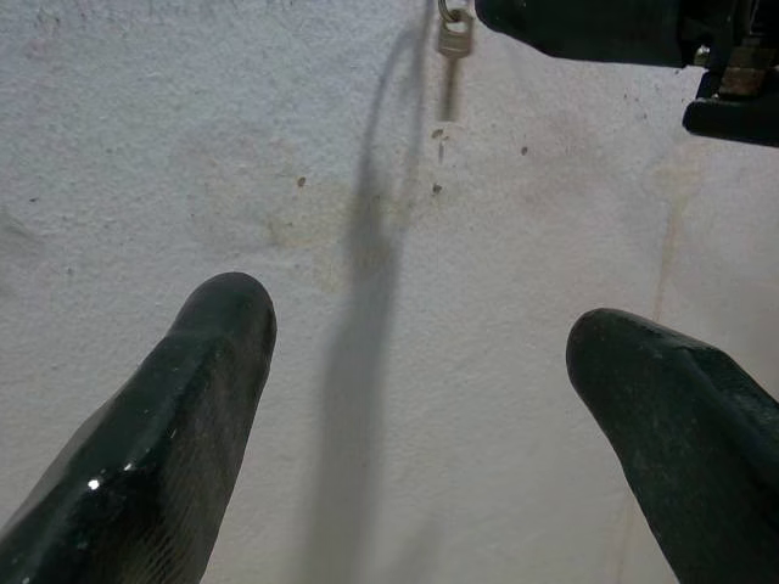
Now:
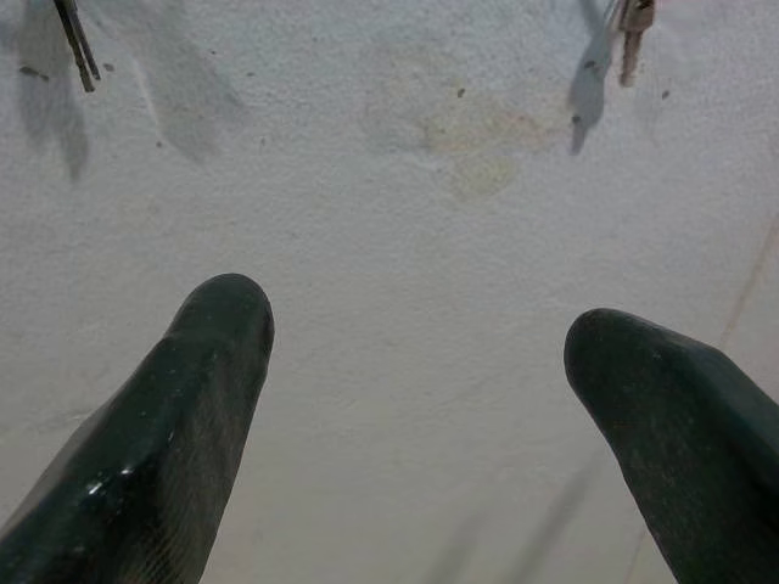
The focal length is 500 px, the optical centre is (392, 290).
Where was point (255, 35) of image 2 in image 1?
[29, 156]
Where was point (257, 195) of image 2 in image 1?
[78, 332]
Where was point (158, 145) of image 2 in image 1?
out of view
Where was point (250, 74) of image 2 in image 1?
[33, 200]
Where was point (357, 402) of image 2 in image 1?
[264, 530]
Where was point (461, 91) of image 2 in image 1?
[302, 180]
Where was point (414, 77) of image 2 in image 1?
[242, 173]
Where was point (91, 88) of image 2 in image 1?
out of view
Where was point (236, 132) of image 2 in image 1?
[32, 266]
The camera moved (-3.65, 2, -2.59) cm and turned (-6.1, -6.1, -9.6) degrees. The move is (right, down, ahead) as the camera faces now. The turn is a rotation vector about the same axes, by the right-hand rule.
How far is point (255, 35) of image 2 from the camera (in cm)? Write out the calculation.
In image 1: (29, 156)
Lens distortion: small
With the camera's turn undone = (29, 156) rotated by (6.1, 6.1, 9.6) degrees = (122, 55)
Disparity in x = 122 - 255 = -133 px
Pixels from centre = 122 - 392 = -270 px
Depth = (focal length * move right - pixels from centre * move ahead) / disparity = (500 * (-3.65) - (-270) * (-2.59)) / (-133) = (-1825 - 699.3) / (-133) = -2524.3 / (-133) = 19.0 cm
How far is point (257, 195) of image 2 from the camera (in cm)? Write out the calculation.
In image 1: (78, 332)
Lens distortion: small
With the camera's turn undone = (78, 332) rotated by (6.1, 6.1, 9.6) degrees = (149, 232)
Disparity in x = 149 - 257 = -108 px
Pixels from centre = 149 - 392 = -243 px
Depth = (focal length * move right - pixels from centre * move ahead) / disparity = (500 * (-3.65) - (-243) * (-2.59)) / (-108) = (-1825 - 629.37) / (-108) = -2454.37 / (-108) = 22.7 cm
